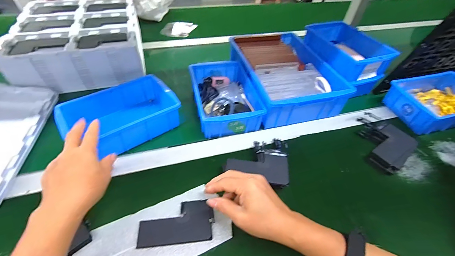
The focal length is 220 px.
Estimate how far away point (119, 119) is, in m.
0.423
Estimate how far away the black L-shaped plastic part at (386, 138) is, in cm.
48.2
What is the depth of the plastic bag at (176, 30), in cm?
81.4
